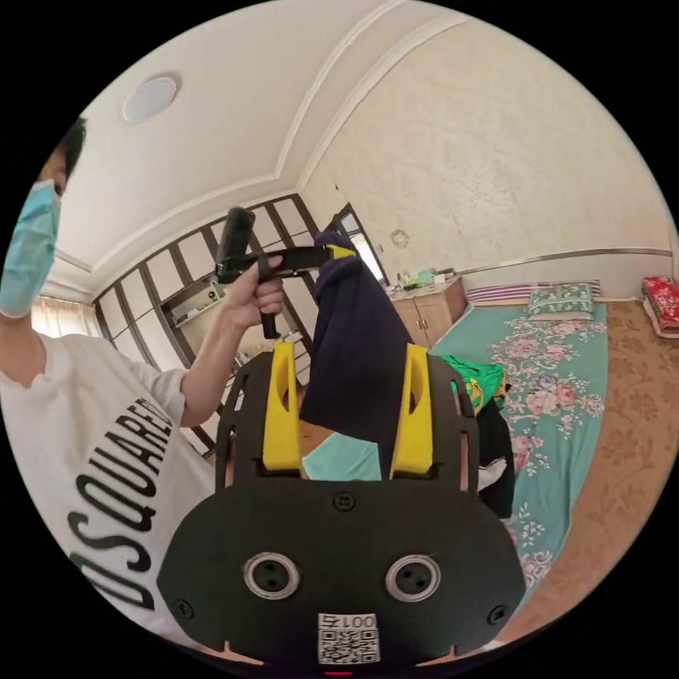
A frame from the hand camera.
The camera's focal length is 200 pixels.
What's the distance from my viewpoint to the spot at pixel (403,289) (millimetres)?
Approximately 2140 millimetres.

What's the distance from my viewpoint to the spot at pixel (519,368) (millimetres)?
Approximately 781 millimetres.

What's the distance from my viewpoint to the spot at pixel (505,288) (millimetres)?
Approximately 1334 millimetres.

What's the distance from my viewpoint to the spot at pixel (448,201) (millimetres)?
Approximately 1326 millimetres.

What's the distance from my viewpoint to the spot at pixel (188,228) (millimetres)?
Approximately 2094 millimetres.

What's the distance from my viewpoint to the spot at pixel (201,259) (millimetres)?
Approximately 2310 millimetres.

